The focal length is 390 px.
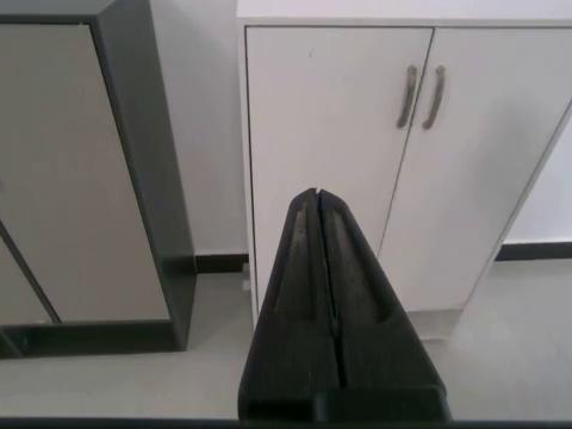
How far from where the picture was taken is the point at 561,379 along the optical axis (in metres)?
0.980

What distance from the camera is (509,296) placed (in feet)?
3.755

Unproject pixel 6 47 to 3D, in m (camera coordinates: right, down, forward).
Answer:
(-0.356, -0.213, 0.496)

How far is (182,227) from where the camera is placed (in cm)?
98.6

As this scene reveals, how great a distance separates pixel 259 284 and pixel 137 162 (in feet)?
1.139

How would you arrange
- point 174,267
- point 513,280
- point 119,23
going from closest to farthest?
1. point 119,23
2. point 174,267
3. point 513,280

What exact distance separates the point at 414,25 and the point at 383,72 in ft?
0.224

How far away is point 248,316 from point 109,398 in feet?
1.280

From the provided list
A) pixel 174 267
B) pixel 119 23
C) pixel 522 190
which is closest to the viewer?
pixel 119 23

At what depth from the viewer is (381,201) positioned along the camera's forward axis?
2.326ft

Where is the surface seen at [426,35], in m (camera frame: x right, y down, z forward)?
(0.187, -0.240, 0.523)

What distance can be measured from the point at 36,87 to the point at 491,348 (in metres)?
1.148

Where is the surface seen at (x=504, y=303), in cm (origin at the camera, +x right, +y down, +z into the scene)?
(63.5, 25.9, 112.5)

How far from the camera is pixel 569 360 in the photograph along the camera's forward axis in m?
1.015

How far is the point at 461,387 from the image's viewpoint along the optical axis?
37.57 inches

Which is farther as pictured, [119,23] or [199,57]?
[199,57]

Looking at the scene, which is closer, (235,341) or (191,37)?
(191,37)

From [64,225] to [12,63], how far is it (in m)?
0.285

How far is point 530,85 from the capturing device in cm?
57.5

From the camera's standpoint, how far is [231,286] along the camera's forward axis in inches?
45.27

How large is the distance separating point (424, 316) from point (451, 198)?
395mm

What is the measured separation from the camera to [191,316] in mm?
1070
